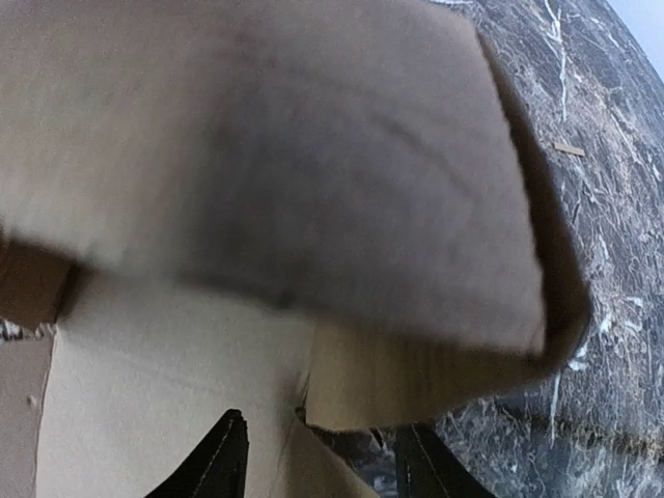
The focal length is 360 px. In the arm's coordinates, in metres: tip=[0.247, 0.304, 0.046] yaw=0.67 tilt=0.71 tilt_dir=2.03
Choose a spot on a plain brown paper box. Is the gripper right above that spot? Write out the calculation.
Plain brown paper box: at (146, 372)
Going straight down, the gripper lands at: (308, 409)
Error right in the picture ~ -0.063 m
Error up in the picture ~ 0.011 m
Picture right, in the arm's axes = (cos(yaw), sin(yaw)) = (cos(0.67), sin(0.67)) = (0.784, 0.621)
Picture up, in the arm's axes = (-sin(yaw), cos(yaw)) = (-0.621, 0.784)
Move = error right * picture right + error up * picture up = -0.063 * (0.784, 0.621) + 0.011 * (-0.621, 0.784) = (-0.056, -0.030) m
New position = tip + move = (0.247, 0.304) + (-0.056, -0.030) = (0.191, 0.274) m
Distance to move = sqrt((-0.056)**2 + (-0.030)**2) = 0.064 m
Lined up (within 0.02 m)? 0.064 >= 0.02, so no
